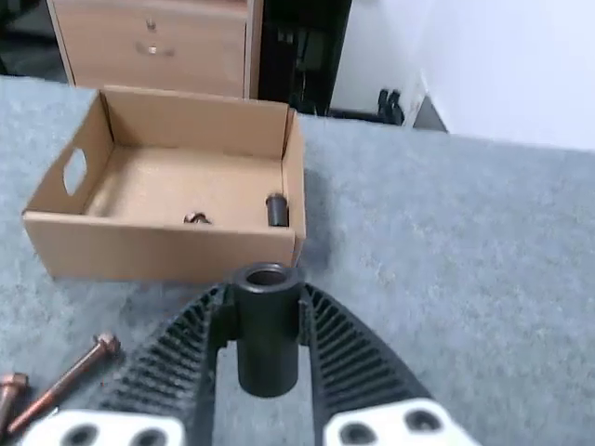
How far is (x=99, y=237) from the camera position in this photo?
0.950 ft

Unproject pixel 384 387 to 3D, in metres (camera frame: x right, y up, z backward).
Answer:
(0.019, -0.035, -0.087)

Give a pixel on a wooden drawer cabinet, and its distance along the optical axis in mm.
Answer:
[150,42], 1098 mm

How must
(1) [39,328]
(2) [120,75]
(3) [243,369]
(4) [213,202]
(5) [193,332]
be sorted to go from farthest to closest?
(2) [120,75]
(4) [213,202]
(1) [39,328]
(3) [243,369]
(5) [193,332]

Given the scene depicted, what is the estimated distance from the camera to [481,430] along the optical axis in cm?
26.1

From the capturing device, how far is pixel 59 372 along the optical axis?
0.269 metres

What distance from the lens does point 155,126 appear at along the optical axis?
0.414 m

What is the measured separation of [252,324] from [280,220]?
0.228 m

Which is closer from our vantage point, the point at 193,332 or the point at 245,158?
the point at 193,332

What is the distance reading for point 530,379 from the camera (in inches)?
11.18

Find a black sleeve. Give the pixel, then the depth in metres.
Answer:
(267, 327), 0.122 metres

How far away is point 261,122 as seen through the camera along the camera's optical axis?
0.418 metres

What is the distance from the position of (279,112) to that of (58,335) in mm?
268

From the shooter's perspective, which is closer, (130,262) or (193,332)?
(193,332)

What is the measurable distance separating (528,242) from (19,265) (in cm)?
41.0

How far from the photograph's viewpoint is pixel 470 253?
0.353 meters

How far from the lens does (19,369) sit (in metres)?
0.268

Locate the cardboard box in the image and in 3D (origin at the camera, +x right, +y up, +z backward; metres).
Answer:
(140,249), at (-0.107, -0.022, -0.300)

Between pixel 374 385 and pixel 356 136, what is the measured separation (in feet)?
1.294

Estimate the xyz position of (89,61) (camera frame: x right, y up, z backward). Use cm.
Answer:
(-53.6, 41.6, -112.8)
